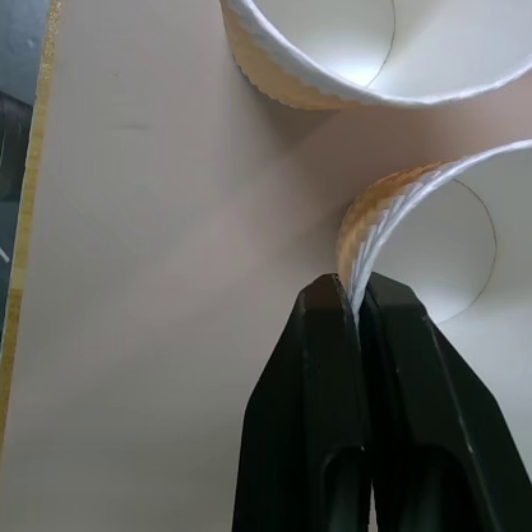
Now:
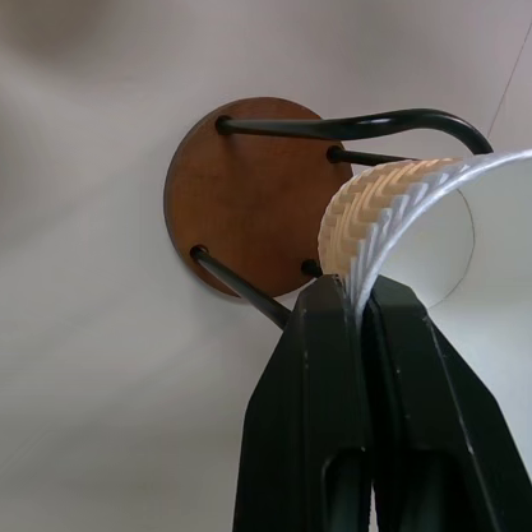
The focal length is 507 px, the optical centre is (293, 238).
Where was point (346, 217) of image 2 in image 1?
moved
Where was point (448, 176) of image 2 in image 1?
moved
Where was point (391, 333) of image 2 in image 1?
on the gripper
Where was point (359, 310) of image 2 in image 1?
on the gripper
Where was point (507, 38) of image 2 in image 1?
out of view
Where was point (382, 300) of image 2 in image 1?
on the gripper
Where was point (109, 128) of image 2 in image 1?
out of view
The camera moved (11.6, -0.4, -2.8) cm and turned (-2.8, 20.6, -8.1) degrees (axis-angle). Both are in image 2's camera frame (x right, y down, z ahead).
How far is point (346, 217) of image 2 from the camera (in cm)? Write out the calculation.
In image 1: it moved, so can't triangulate
Estimated depth ≈ 10.5 cm
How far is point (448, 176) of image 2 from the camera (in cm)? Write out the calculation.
In image 1: it moved, so can't triangulate
Estimated depth ≈ 8.2 cm
